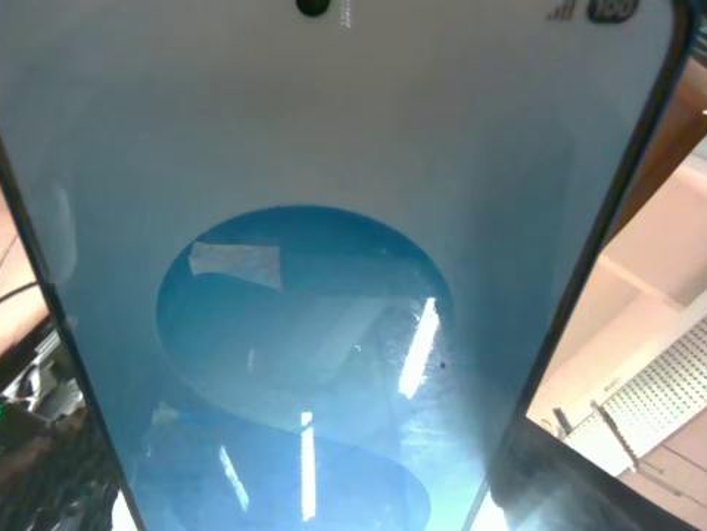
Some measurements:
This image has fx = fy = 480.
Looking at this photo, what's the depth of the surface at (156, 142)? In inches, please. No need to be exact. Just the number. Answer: 2
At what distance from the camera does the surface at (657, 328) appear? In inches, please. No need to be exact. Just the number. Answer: 109
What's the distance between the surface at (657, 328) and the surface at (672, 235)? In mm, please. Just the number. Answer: 542
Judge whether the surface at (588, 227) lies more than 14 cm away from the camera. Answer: No
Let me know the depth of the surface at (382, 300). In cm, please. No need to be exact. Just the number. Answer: 7
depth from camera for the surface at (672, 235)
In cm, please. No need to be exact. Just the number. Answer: 258
